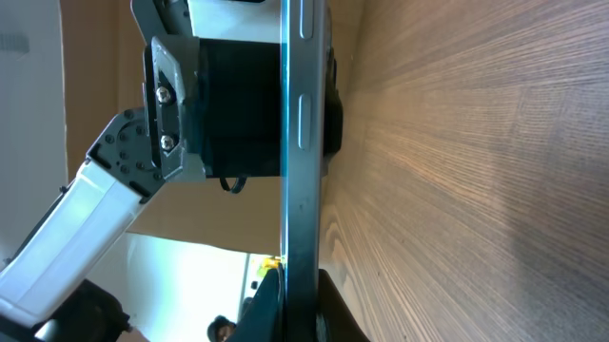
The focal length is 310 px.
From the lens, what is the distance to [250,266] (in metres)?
2.532

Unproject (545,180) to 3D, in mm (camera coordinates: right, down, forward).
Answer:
(157, 6, 196)

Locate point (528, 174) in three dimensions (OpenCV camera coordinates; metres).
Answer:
(0.156, 0.003, 0.210)

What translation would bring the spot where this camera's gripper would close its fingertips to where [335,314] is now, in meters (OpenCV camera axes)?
(0.007, -0.004, -0.030)

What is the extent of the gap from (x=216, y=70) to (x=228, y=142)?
36 millimetres

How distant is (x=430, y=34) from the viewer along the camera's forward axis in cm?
38.7

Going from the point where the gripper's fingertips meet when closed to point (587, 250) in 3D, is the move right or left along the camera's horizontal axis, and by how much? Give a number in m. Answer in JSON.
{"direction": "right", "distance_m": 0.155}

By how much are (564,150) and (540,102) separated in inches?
1.63

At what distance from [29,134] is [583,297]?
3.167 metres

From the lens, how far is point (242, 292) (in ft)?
8.661

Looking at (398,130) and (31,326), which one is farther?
(398,130)

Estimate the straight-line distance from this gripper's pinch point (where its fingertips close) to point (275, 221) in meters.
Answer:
0.807

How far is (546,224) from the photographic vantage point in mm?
191

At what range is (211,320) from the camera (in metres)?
2.678

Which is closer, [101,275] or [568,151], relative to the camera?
[568,151]

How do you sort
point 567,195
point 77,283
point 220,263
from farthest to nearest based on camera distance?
point 220,263 → point 77,283 → point 567,195

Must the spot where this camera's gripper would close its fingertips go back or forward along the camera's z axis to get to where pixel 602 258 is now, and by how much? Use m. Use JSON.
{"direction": "forward", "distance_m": 0.063}

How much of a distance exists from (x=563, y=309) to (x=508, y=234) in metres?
0.056

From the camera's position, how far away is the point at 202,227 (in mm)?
921

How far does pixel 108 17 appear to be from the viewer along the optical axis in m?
0.763

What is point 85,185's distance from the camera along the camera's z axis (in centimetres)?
24.0

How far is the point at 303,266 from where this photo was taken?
75 millimetres

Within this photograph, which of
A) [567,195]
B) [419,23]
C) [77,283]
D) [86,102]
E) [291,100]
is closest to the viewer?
[291,100]

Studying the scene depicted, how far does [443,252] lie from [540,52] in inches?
7.11

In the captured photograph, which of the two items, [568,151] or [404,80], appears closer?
[568,151]

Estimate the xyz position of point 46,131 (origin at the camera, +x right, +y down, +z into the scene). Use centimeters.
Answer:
(-197.3, -30.2, 236.2)

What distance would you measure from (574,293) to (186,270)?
9.264 feet
